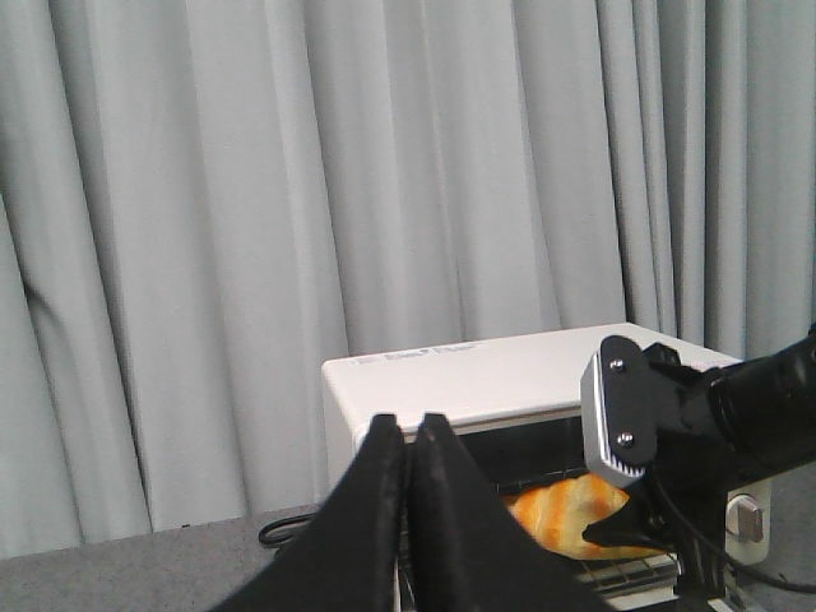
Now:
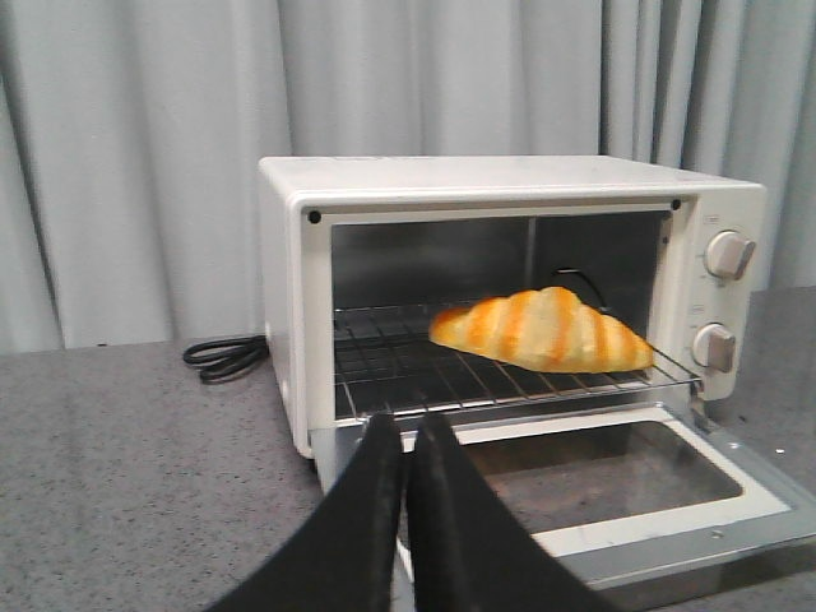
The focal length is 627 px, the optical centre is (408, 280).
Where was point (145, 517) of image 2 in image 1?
out of view
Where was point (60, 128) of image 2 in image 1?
[153, 340]
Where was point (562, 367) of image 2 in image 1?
[603, 555]
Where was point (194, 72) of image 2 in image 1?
[262, 279]
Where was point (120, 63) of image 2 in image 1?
[202, 281]
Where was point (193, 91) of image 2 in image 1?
[261, 295]
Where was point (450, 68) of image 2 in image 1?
[480, 251]
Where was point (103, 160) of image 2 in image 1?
[188, 362]
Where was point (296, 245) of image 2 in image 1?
hidden
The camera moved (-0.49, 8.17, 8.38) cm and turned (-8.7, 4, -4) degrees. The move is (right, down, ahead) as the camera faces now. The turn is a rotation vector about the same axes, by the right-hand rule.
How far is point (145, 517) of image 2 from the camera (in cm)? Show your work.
Match in image 1: out of view, so can't triangulate
Estimated depth ≈ 40.2 cm
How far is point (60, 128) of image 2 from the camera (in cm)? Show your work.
Match in image 1: (153, 340)
Lens distortion: small
Corrected for the turn = (153, 340) rotated by (8.7, -4, 4) degrees = (100, 225)
Shift in y = 225 − 128 = 97 px
Pixels from centre = 225 − 280 = -55 px
Depth = (focal length × move down − pixels from centre × move ahead) ÷ shift = (627 × 8.17 − (-55) × 8.38) ÷ 97 = (5122.59 − (-460.9)) ÷ 97 = 5583.49 ÷ 97 = 57.6 cm
